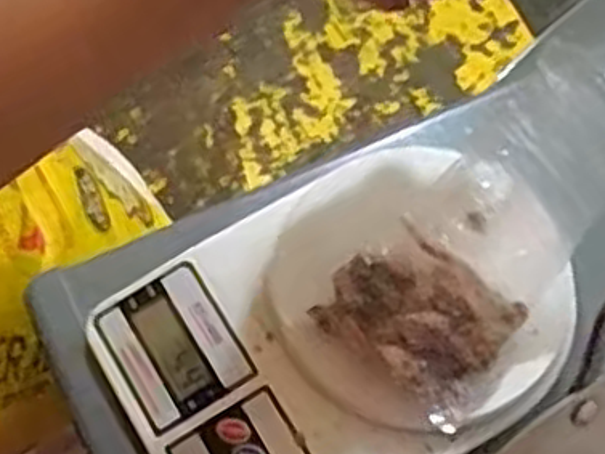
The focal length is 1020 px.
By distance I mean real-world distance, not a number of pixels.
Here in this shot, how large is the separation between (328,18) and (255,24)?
123 mm

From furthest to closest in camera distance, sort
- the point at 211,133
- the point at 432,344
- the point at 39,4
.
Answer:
1. the point at 211,133
2. the point at 432,344
3. the point at 39,4

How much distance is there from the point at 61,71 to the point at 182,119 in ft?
3.834

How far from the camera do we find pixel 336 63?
156.4 cm

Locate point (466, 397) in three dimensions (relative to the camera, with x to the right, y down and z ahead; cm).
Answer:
(7.3, 7.6, 45.8)

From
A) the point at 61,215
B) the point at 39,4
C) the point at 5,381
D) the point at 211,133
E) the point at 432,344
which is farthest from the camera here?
the point at 211,133

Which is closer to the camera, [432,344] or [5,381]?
[432,344]

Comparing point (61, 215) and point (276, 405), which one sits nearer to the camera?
point (276, 405)

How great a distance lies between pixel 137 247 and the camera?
52.9 centimetres

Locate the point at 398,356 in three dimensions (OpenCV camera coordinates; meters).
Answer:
(0.041, 0.056, 0.440)

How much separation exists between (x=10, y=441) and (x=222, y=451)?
236 mm

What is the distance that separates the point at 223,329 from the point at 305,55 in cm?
111.8

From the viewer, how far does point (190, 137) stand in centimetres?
149.5

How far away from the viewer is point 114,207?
0.714 metres

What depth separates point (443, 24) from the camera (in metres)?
1.582

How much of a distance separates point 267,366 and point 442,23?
119.1 cm

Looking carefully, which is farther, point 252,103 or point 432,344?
point 252,103

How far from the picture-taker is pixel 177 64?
148.2 centimetres

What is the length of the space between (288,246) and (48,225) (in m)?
0.163

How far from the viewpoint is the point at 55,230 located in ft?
1.933

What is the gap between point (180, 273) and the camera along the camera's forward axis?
497mm

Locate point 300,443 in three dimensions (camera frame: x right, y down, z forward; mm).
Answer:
(-1, 98, 459)

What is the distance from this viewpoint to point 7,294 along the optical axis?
0.495 meters
